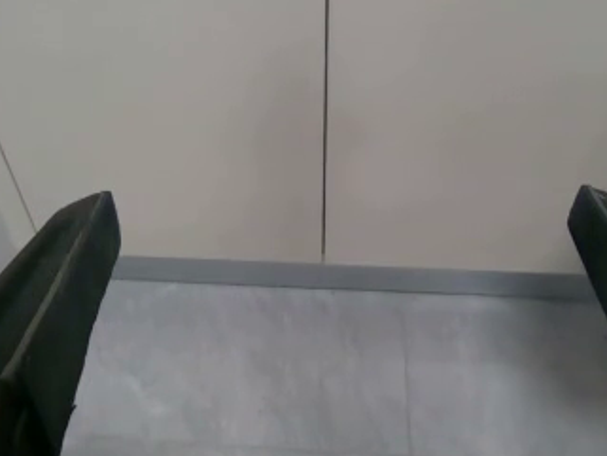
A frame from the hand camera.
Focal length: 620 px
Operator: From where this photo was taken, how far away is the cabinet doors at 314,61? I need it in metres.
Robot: 0.663 metres
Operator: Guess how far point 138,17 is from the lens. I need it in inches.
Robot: 25.1 inches
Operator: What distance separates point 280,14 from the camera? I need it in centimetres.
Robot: 62.8 centimetres
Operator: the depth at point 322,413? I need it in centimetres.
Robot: 82.9 centimetres
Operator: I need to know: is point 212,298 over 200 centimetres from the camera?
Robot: nope
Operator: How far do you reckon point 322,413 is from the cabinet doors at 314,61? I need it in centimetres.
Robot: 46.2 centimetres
